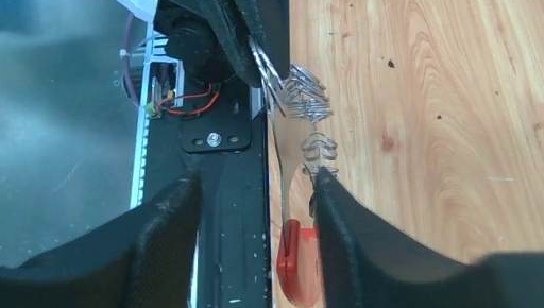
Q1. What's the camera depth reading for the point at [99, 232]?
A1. Around 9.4 centimetres

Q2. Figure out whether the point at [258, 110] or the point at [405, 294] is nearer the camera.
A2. The point at [405, 294]

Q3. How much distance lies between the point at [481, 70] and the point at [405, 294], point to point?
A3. Around 45.6 centimetres

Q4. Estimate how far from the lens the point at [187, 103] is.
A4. Around 46.9 centimetres

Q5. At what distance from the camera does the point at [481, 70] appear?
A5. Around 45.1 centimetres

